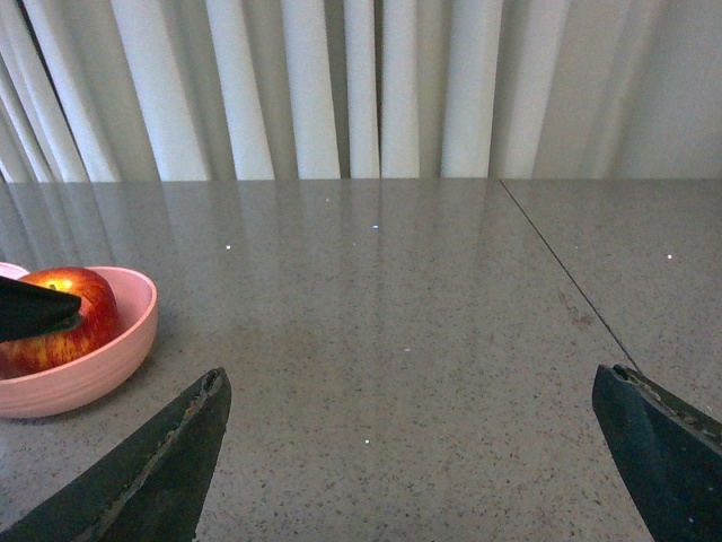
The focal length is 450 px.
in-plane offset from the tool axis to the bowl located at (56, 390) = Left by 19 cm and down by 12 cm.
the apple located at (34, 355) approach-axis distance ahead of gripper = 14 cm.
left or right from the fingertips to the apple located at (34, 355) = Left.
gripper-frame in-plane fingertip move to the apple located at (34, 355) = Left by 21 cm and down by 11 cm.
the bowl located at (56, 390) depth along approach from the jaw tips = 11 cm.
